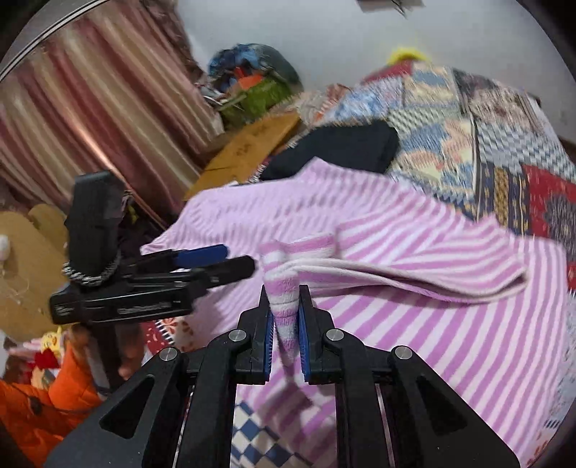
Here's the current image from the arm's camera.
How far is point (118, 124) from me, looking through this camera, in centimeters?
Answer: 109.3
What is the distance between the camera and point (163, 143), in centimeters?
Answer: 138.5
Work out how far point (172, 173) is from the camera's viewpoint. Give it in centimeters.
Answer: 146.8
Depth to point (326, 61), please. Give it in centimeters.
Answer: 124.1
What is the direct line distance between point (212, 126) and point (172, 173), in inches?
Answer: 20.6
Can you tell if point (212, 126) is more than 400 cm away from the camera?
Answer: No
